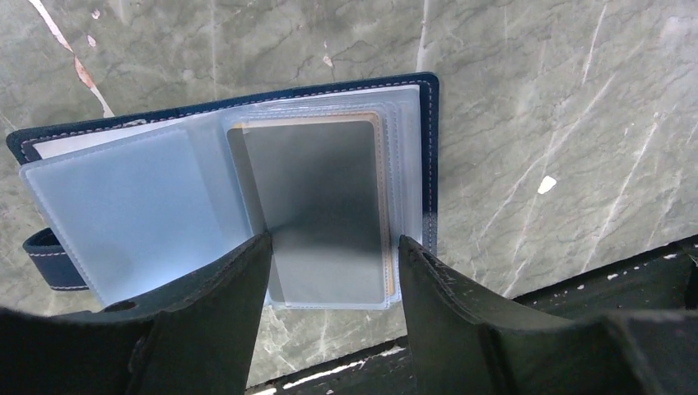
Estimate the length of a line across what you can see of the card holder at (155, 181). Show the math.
Physical size ≈ 14.1 cm
Opposite edges: (63, 245), (435, 185)
Size in the image = sqrt((435 - 63)^2 + (245 - 185)^2) = 377 px
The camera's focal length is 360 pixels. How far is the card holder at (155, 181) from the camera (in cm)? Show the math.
Depth = focal length * physical size / size in the image = 360 * 14.1 / 377 = 13.5 cm
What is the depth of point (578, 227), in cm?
19.6
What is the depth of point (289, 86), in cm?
13.8
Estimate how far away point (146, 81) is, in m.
0.13
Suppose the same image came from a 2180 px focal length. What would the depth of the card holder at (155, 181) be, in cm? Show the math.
Depth = focal length * physical size / size in the image = 2180 * 14.1 / 377 = 81.5 cm
